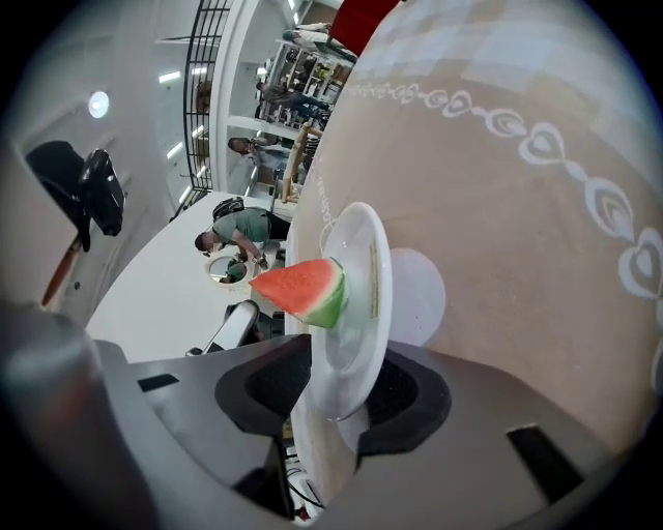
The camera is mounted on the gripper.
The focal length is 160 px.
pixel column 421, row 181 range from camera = 8 cm
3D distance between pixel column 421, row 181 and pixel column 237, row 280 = 252 cm
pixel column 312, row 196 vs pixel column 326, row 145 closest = Pixel column 326, row 145
